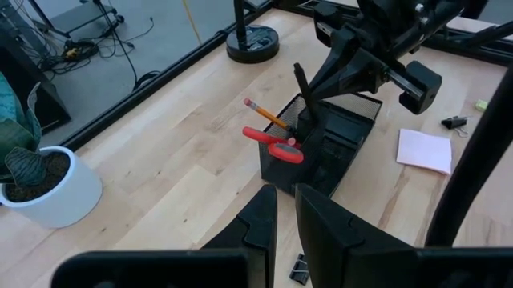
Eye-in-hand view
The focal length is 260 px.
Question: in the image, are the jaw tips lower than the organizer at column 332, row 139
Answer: Yes.

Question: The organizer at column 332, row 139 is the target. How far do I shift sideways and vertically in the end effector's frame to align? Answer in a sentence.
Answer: Move the gripper 10.4 centimetres to the right and 7.3 centimetres down.

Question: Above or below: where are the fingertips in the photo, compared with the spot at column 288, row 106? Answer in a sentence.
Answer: In the photo, the fingertips are below the spot at column 288, row 106.

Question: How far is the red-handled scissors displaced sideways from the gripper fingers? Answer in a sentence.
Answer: My estimate is 1.6 centimetres to the right.

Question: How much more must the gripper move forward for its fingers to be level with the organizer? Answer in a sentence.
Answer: That'd be 29.1 centimetres.

